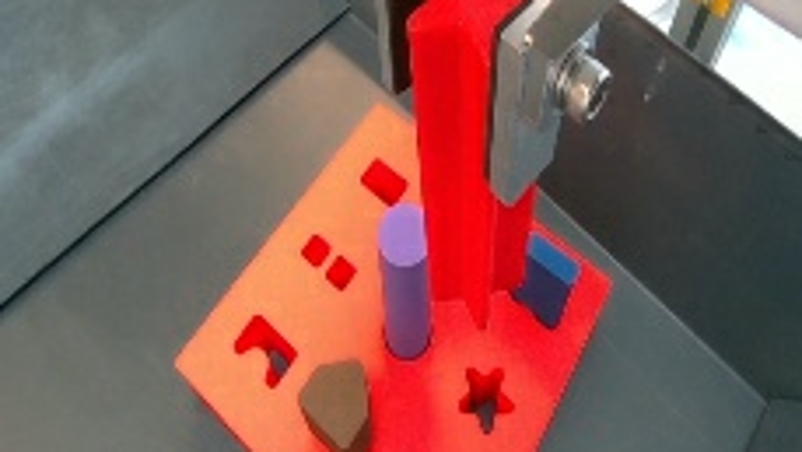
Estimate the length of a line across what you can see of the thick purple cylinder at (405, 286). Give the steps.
Real span ~ 9.8 cm
Edge pixels: (399, 208), (411, 358)
Span in the image = sqrt((411 - 399)**2 + (358 - 208)**2) = 150 px
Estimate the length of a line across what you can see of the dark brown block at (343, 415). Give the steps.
Real span ~ 3.7 cm
Edge pixels: (305, 420), (367, 412)
Span in the image = sqrt((367 - 305)**2 + (420 - 412)**2) = 63 px
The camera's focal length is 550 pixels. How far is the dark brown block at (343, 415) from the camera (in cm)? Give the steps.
Depth = focal length * real span / span in the image = 550 * 3.7 / 63 = 32.3 cm
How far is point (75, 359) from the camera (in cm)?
43.0
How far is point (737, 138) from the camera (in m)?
0.37
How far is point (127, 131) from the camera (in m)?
0.49
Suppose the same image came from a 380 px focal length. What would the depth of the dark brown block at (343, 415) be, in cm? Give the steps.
Depth = focal length * real span / span in the image = 380 * 3.7 / 63 = 22.3 cm
